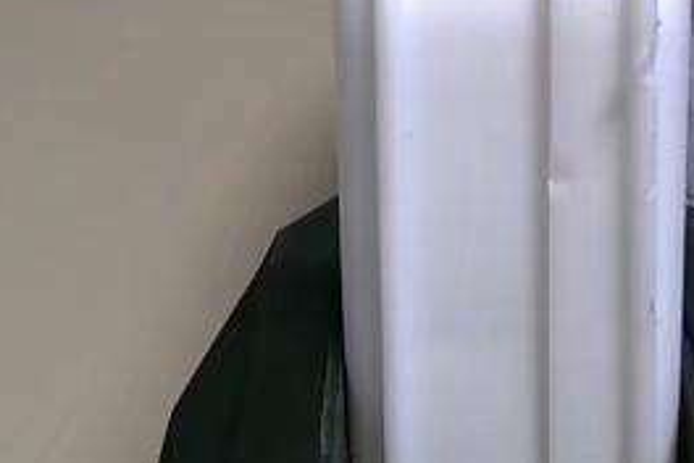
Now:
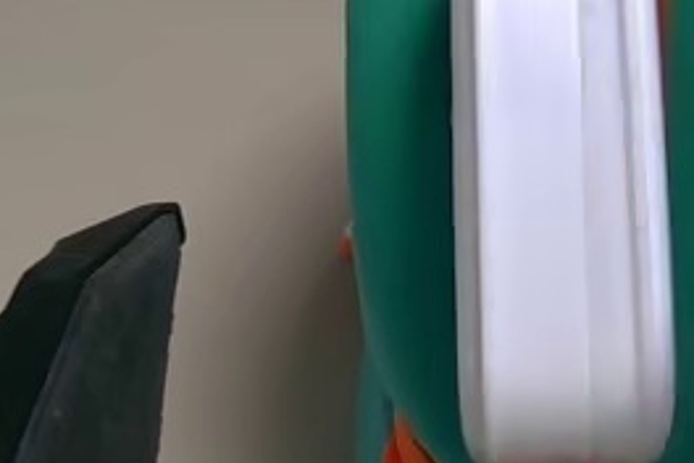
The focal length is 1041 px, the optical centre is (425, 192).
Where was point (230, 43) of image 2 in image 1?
[252, 38]
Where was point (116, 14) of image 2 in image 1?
[155, 13]
